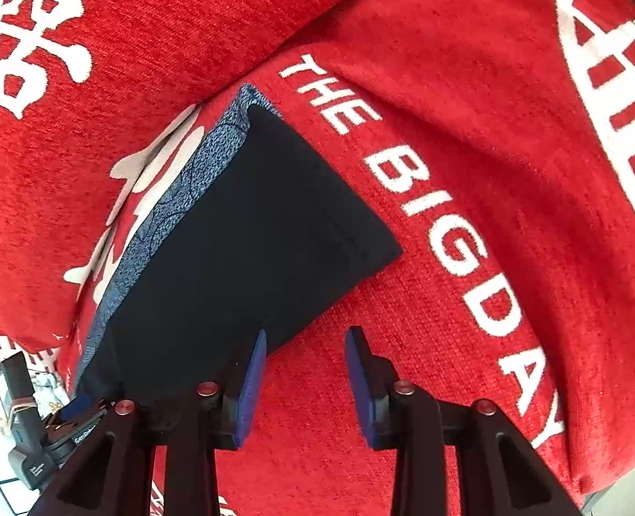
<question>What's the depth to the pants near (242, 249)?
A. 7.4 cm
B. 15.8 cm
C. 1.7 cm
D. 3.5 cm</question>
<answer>B</answer>
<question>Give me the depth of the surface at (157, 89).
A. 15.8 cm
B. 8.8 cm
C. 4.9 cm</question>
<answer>A</answer>
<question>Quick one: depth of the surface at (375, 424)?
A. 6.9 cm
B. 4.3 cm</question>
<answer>A</answer>
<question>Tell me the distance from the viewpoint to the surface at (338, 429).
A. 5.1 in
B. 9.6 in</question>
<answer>A</answer>
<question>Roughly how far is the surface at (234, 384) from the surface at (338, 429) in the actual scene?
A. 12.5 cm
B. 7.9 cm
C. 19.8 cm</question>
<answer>B</answer>
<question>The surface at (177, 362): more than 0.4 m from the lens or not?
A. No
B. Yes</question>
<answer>A</answer>
